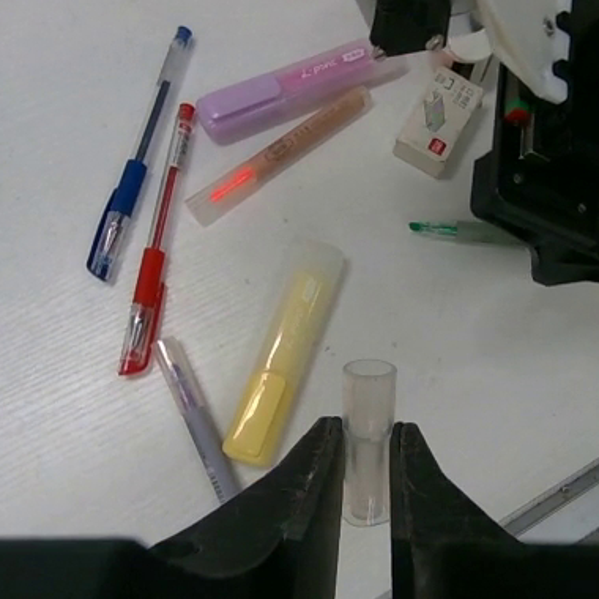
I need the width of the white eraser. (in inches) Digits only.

1.1

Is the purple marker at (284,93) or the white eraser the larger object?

purple marker

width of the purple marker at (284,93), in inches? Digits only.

0.9

